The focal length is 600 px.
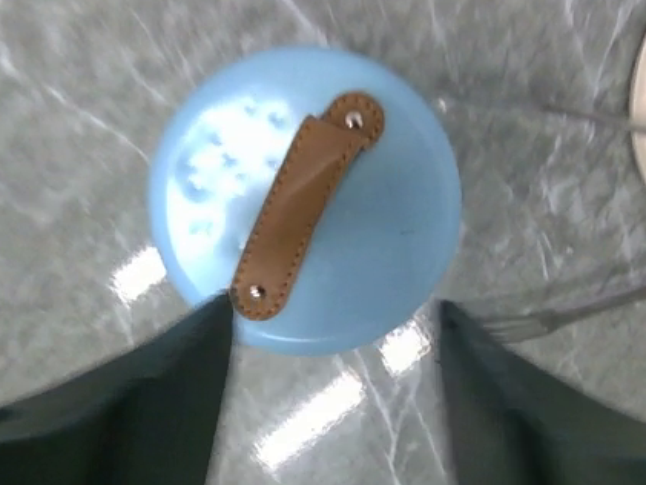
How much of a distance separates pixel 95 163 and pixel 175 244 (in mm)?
184

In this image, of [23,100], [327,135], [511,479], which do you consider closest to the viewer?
[511,479]

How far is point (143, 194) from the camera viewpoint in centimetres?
35.9

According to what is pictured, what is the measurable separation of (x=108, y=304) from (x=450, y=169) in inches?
9.77

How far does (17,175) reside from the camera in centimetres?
35.9

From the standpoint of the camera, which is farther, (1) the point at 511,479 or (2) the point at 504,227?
(2) the point at 504,227

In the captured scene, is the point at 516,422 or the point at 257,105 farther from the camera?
the point at 257,105

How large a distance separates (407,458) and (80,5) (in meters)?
0.33

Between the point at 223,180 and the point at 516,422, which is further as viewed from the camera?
the point at 223,180

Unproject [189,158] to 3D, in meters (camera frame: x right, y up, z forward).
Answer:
(-0.043, 0.027, 0.197)

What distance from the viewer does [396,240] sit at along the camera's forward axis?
196 millimetres

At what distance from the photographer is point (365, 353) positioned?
1.219 feet

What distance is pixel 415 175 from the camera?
7.71 inches

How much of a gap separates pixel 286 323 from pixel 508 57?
0.24m

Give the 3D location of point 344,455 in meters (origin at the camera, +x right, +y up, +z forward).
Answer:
(0.014, -0.135, 0.380)

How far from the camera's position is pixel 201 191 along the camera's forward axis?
0.645 feet

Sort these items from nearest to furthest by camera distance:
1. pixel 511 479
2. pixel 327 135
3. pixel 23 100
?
pixel 511 479 < pixel 327 135 < pixel 23 100

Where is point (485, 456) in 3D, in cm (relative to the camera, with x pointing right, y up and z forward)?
(2.5, -3.3, 9.0)

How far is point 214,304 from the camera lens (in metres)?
0.14

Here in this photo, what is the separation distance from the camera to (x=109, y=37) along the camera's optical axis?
1.143ft

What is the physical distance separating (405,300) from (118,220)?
22.2 cm

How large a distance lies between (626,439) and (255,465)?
34.7 cm

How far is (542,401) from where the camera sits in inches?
3.23
